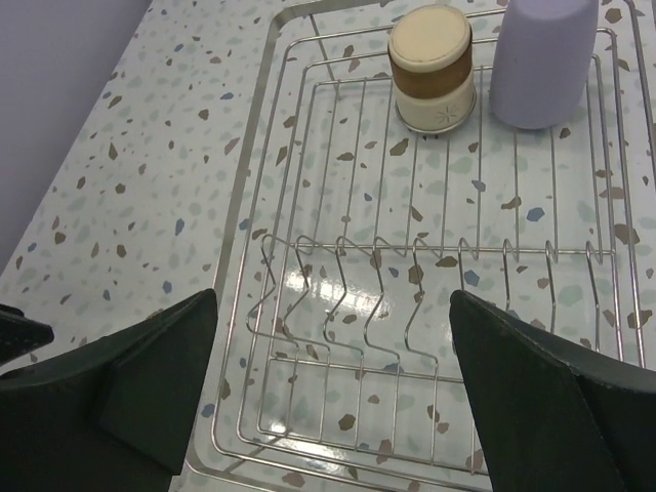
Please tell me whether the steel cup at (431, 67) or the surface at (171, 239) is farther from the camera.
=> Comparing the steel cup at (431, 67) with the surface at (171, 239), the object at greater depth is the surface at (171, 239).
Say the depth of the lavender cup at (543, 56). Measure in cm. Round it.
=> The range from the camera to the lavender cup at (543, 56) is 29cm.
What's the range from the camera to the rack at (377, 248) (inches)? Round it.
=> From where the picture was taken, the rack at (377, 248) is about 15in away.
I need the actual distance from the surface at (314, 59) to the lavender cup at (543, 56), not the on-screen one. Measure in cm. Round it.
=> The distance separating the surface at (314, 59) and the lavender cup at (543, 56) is roughly 29cm.
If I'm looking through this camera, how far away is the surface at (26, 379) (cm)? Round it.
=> The camera sees the surface at (26, 379) at a depth of 7cm.
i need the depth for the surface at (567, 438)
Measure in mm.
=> The z-distance from the camera to the surface at (567, 438) is 74mm.
